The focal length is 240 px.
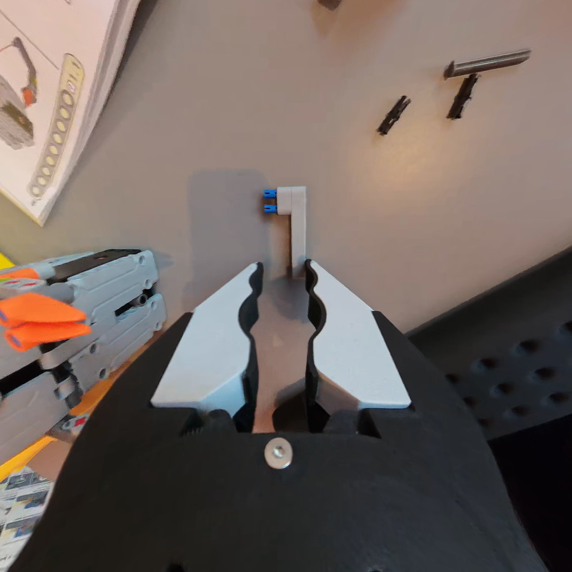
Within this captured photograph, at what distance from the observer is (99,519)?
42mm

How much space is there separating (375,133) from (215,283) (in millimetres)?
130

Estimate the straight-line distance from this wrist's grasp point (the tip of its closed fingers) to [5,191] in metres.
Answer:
0.19

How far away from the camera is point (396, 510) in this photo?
42 mm

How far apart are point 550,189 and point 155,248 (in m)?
0.23

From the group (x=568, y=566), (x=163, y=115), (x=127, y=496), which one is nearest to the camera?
(x=127, y=496)

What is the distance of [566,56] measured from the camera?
0.10 m

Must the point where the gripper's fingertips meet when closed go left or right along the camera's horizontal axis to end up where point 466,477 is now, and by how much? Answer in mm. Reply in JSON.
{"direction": "right", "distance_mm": 38}

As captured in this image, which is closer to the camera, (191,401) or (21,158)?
(191,401)

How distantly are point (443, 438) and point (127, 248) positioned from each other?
19.3cm

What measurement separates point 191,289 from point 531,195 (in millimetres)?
208

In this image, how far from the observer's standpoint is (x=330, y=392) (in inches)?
2.70

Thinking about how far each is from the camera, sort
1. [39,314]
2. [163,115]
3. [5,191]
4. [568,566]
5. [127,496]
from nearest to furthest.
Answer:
[127,496]
[39,314]
[163,115]
[5,191]
[568,566]

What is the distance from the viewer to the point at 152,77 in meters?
0.12

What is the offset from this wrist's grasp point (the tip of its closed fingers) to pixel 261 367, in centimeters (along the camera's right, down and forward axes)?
(-1.9, 8.0, 4.1)

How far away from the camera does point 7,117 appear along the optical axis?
137 mm

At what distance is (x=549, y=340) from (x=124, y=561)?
0.642ft

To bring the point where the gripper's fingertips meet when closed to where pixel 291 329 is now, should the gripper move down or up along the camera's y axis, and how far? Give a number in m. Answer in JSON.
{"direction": "down", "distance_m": 0.047}

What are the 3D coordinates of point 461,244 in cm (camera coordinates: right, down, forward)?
(10.2, -2.4, 13.9)

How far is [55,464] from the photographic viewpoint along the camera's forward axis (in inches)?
11.32

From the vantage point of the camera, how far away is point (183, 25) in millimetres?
115

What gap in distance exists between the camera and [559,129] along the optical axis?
114mm

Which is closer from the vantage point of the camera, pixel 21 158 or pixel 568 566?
pixel 21 158

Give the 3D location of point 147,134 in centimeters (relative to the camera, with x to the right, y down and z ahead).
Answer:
(-7.8, -8.5, 13.6)

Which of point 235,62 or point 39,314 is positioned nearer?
point 39,314

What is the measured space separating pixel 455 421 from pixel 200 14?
0.617 ft

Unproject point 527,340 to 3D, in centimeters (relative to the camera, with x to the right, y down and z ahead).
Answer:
(13.5, 3.1, 13.5)
